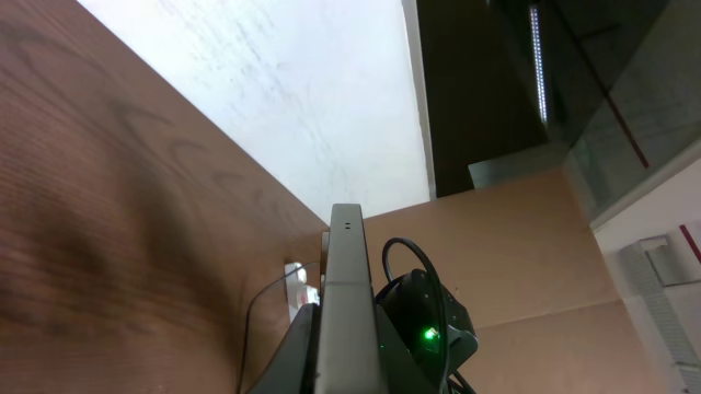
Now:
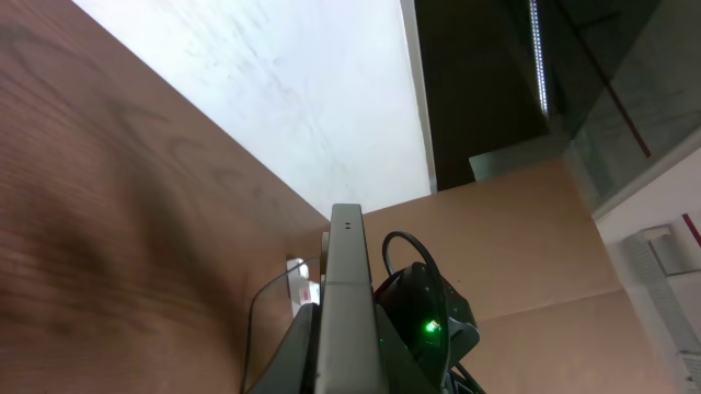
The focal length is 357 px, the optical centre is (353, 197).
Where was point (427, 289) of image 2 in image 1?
[426, 296]
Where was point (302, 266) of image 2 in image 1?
[300, 270]
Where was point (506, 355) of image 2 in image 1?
[503, 363]
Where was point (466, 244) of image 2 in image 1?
[464, 251]
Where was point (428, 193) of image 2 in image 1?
[427, 199]
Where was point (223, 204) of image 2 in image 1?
[223, 206]
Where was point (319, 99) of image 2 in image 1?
[321, 103]
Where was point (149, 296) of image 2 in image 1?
[147, 297]
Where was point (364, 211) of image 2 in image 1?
[364, 215]
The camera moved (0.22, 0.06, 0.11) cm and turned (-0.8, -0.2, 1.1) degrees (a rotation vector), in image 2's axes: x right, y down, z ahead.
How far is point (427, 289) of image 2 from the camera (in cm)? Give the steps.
Same point in image 1: (426, 296)
Lens distortion: small
Corrected for the turn = (426, 296) rotated by (0.8, 0.2, -1.1) degrees = (429, 289)
Parallax in x = 429 - 427 = 2 px, too small to triangulate
Depth ≈ 25.6 cm
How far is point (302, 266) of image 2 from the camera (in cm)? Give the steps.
Same point in image 1: (300, 270)
Lens distortion: small
Corrected for the turn = (300, 270) rotated by (0.8, 0.2, -1.1) degrees = (303, 266)
Parallax in x = 303 - 302 = 1 px, too small to triangulate
Depth ≈ 80.6 cm
